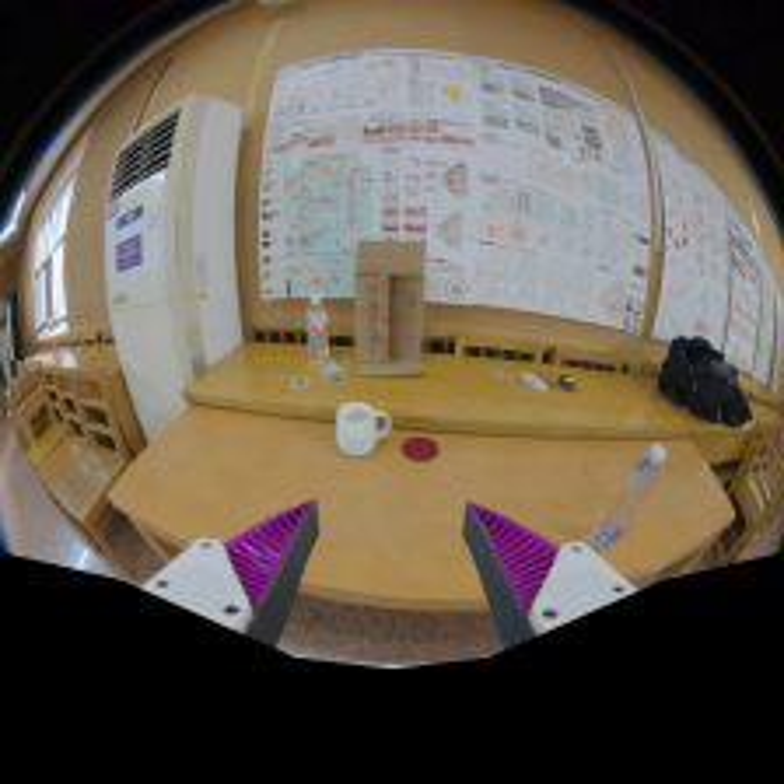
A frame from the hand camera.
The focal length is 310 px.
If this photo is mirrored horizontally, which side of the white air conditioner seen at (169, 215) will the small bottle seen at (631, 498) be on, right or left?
left
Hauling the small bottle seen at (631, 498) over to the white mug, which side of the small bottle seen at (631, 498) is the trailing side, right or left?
right
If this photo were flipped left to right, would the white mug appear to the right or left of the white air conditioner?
left
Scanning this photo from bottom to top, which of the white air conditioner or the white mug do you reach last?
the white air conditioner
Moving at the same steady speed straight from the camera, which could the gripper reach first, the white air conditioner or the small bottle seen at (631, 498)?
the small bottle
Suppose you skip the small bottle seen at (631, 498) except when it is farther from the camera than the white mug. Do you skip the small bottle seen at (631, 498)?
yes
